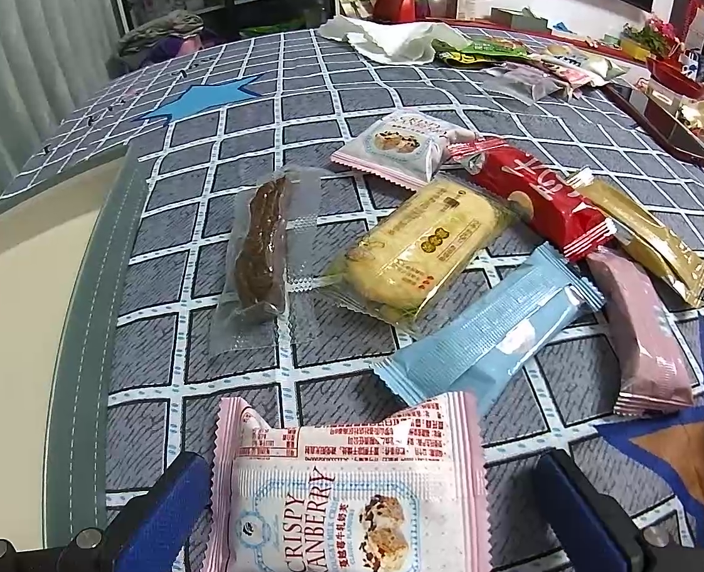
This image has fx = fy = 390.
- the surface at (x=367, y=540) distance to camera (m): 0.076
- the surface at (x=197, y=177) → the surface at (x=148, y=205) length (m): 0.033
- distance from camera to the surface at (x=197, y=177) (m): 0.215
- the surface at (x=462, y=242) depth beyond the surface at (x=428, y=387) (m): 0.035
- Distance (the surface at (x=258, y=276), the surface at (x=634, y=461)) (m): 0.150
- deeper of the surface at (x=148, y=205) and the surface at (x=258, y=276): surface at (x=148, y=205)
